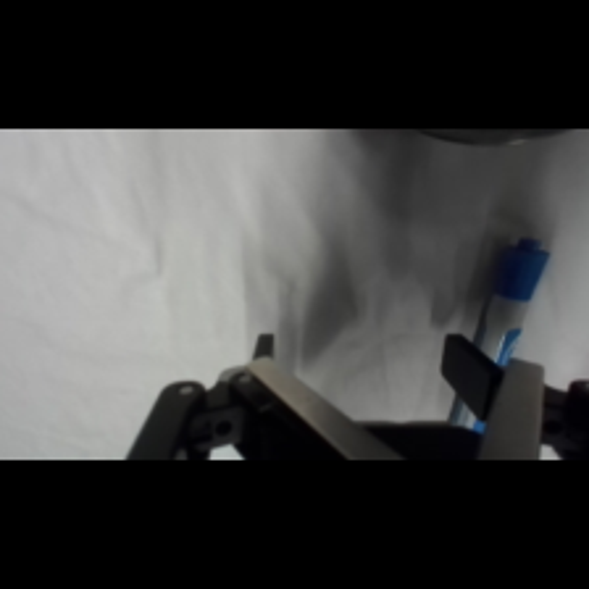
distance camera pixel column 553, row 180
around 5.8 inches
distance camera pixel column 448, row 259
around 6.6 inches
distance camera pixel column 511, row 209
around 6.1 inches
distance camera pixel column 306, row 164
around 6.6 inches
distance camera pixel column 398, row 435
around 3.3 inches
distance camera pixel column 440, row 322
around 7.0 inches
